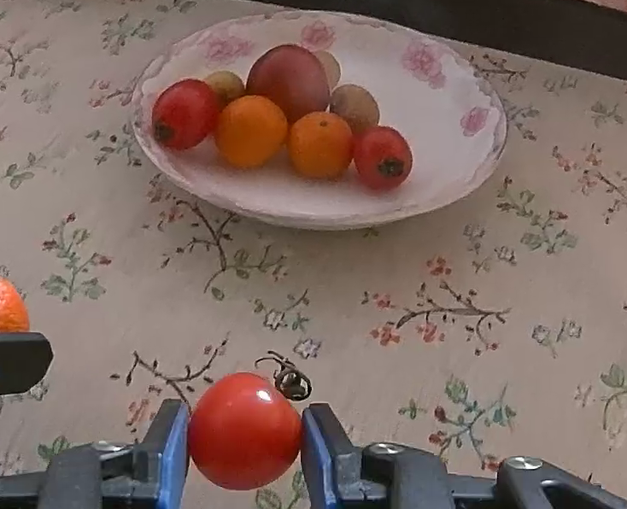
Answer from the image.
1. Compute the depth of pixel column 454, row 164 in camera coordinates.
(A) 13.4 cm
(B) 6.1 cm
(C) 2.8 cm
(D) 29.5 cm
D
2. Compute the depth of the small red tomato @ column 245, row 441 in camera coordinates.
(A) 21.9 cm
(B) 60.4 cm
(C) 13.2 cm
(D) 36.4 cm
C
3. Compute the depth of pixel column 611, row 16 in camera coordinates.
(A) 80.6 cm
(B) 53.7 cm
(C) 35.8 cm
C
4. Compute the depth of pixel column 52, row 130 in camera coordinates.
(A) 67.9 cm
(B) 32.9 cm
B
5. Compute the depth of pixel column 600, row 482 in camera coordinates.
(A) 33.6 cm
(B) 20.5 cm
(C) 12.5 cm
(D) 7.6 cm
B
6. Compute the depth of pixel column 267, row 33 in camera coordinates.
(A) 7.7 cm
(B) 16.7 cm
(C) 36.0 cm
C
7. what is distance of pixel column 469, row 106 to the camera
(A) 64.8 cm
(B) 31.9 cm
B
